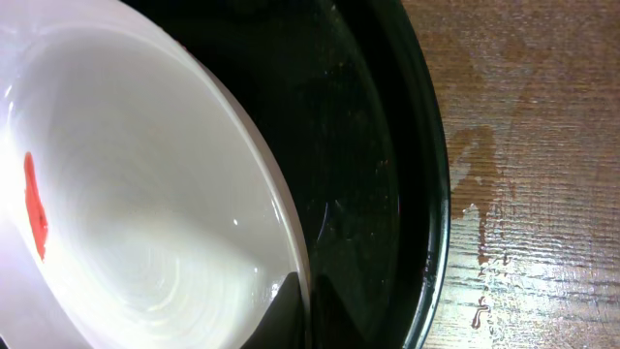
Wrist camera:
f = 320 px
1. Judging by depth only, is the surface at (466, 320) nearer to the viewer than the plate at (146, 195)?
no
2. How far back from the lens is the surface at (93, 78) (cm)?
12.9 cm
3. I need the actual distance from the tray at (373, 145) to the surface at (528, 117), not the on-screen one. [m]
0.064 m
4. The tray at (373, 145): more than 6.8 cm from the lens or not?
yes
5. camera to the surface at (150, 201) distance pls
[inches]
5.3 in
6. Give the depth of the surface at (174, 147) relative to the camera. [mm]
128 mm
